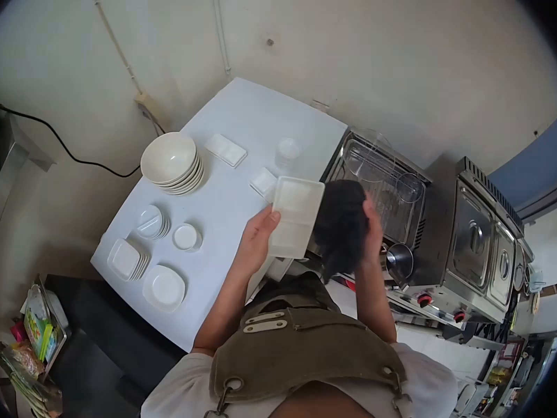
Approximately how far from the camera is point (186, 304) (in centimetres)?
50.5

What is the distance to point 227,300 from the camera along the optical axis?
0.32m

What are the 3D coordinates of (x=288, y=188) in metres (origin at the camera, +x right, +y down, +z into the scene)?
(0.014, -0.029, 0.302)

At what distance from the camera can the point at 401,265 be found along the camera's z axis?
61.9 cm

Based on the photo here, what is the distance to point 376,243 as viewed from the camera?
1.007 feet

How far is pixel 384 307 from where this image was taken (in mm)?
333

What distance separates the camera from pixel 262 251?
299mm

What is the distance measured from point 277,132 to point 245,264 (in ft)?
1.75

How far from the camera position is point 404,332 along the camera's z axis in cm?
129.4

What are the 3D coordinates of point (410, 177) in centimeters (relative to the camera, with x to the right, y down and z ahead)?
(54.5, -12.7, 74.7)

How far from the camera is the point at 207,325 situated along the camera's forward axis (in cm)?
33.6

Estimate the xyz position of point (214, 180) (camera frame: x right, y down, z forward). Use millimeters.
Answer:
(-188, -83, 607)

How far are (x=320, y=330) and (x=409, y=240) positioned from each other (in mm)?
613

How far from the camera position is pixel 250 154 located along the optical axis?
652 millimetres

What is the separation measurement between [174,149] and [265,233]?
0.36 meters
